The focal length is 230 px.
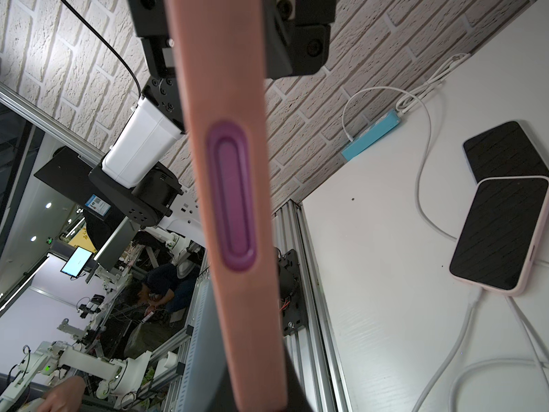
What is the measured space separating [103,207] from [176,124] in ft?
2.432

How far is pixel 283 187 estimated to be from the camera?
79.4cm

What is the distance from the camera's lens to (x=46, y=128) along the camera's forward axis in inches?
24.57

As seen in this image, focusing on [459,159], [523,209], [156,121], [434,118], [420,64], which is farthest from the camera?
[420,64]

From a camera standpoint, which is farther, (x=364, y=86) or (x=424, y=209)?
(x=364, y=86)

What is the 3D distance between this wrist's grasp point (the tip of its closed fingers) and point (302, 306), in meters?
0.450

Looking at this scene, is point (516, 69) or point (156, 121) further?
point (516, 69)

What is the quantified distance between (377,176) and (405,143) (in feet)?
0.314

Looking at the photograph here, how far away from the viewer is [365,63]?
595 mm

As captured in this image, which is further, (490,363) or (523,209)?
(523,209)

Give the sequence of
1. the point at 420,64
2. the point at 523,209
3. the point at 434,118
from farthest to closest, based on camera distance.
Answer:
the point at 420,64 → the point at 434,118 → the point at 523,209

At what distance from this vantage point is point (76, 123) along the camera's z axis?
0.645m

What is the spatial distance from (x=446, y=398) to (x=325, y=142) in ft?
1.893

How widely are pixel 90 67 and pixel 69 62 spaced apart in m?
0.051

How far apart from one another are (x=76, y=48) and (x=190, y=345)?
2.928 ft

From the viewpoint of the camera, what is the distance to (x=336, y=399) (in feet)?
1.232

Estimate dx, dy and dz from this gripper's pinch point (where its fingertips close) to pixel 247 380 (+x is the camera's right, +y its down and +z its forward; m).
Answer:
(-0.001, -0.013, -0.044)

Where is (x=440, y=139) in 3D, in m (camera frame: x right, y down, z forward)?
(0.338, -0.127, 0.495)

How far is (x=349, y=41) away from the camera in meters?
0.568

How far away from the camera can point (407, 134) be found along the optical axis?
0.573 m

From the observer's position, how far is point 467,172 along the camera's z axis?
417 mm

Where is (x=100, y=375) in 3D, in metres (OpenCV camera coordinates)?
(-0.627, 0.567, 0.799)

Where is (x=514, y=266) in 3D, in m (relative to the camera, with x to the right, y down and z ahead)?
(0.291, 0.069, 0.302)

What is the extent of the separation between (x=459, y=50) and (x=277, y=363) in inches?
31.52

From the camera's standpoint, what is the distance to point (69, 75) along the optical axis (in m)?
0.574

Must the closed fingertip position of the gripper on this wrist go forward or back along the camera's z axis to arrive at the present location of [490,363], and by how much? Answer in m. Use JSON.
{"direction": "forward", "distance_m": 0.182}

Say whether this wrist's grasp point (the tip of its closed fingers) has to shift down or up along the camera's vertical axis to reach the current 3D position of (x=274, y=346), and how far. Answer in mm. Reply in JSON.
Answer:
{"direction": "up", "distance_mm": 22}
